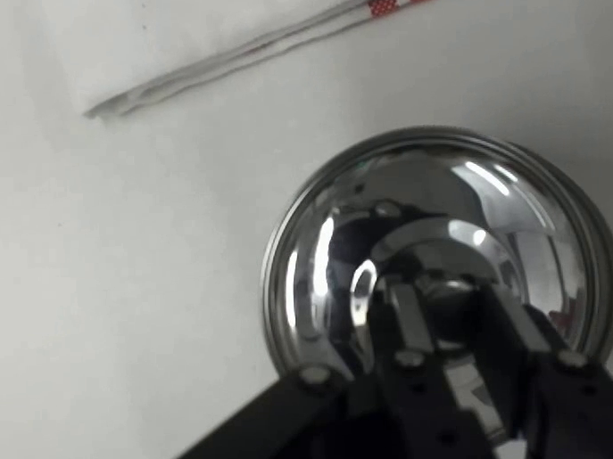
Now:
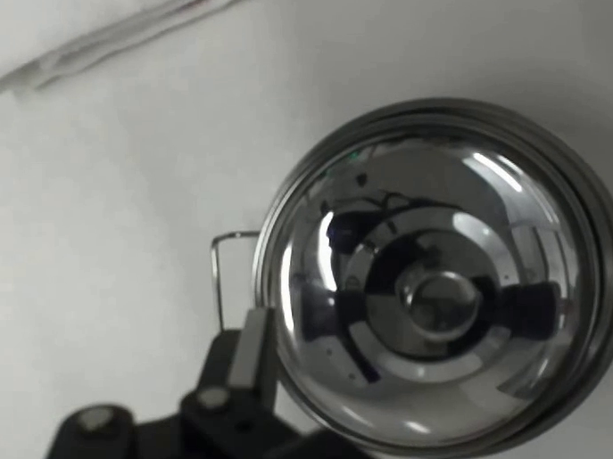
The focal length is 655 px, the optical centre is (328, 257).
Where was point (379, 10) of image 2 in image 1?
[418, 58]
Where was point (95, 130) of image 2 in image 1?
[170, 152]
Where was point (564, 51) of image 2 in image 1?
[578, 98]
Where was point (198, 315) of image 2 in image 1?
[250, 316]
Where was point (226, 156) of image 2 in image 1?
[280, 178]
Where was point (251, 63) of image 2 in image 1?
[306, 99]
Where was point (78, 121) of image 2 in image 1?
[155, 144]
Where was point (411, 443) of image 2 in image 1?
hidden
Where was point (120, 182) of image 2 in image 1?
[188, 197]
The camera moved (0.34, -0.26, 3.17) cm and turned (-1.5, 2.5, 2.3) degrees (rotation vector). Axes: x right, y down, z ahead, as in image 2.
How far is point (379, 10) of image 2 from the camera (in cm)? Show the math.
In image 1: (418, 58)
Lens distortion: small
With the camera's turn undone = (418, 58) rotated by (1.5, -2.5, -2.3) degrees = (381, 37)
Parallax in y = 37 − 10 = 27 px
Pixels from centre = 37 − 257 = -220 px
Depth = (focal length × move down − pixels from centre × move ahead) / parallax = (655 × (-0.26) − (-220) × 3.17) / 27 = (-170.3 − (-697.4)) / 27 = 527.1 / 27 = 19.5 cm
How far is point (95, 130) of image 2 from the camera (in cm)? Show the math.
In image 1: (170, 152)
Lens distortion: small
With the camera's turn undone = (170, 152) rotated by (1.5, -2.5, -2.3) degrees = (134, 140)
Parallax in x = 134 − 95 = 39 px
Pixels from centre = 134 − 328 = -194 px
Depth = (focal length × move right − pixels from centre × move ahead) / parallax = (655 × 0.34 − (-194) × 3.17) / 39 = (222.7 − (-614.98)) / 39 = 837.68 / 39 = 21.5 cm
